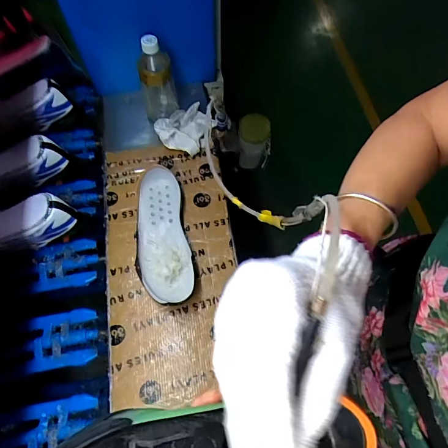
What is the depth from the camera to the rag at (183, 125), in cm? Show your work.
Edge pixels: (158, 138), (206, 115)
Actual size parallel to the image plane ~ 10.8 cm
Apparent size = sqrt((206 - 158)**2 + (138 - 115)**2) = 53 px
Focal length ~ 350 px
Distance = focal length * actual size / apparent size = 350 * 10.8 / 53 = 71.3 cm
